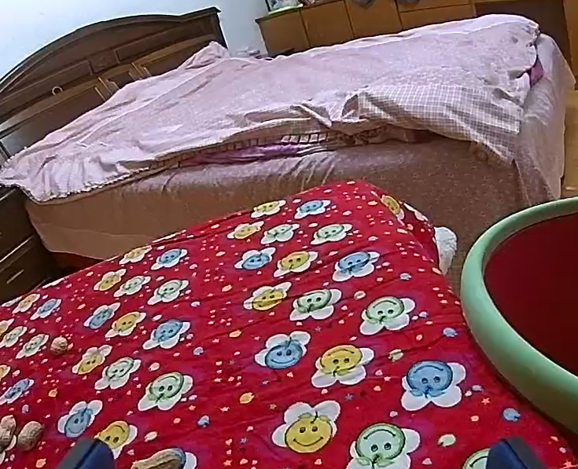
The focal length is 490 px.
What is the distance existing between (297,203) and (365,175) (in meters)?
0.467

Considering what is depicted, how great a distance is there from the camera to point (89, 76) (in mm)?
2431

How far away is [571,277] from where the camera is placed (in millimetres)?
363

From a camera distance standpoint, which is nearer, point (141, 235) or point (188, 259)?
point (188, 259)

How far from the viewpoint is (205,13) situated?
10.247ft

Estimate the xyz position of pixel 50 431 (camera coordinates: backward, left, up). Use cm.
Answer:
(-30.7, 18.0, -14.1)

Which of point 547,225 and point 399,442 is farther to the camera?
point 547,225

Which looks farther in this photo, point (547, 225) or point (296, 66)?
point (296, 66)

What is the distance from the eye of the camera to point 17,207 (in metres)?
1.812

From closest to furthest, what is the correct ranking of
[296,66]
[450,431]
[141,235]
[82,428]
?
[450,431] < [82,428] < [141,235] < [296,66]

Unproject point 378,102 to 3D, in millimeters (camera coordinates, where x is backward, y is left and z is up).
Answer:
(-939, -177, 269)

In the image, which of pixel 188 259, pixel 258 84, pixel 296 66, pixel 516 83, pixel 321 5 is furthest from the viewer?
pixel 321 5

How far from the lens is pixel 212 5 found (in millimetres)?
3253

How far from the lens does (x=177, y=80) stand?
99.29 inches

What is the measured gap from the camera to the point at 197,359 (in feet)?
1.099

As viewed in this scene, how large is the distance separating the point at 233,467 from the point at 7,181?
201.3 centimetres

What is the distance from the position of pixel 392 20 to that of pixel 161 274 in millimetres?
3139

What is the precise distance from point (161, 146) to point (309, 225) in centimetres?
104.6

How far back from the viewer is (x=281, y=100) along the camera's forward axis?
1465 mm

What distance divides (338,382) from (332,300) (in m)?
0.084

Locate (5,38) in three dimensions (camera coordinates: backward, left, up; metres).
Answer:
(-2.040, 1.444, 1.066)

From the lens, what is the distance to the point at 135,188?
4.554 ft

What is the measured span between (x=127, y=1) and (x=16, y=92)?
3.222 feet
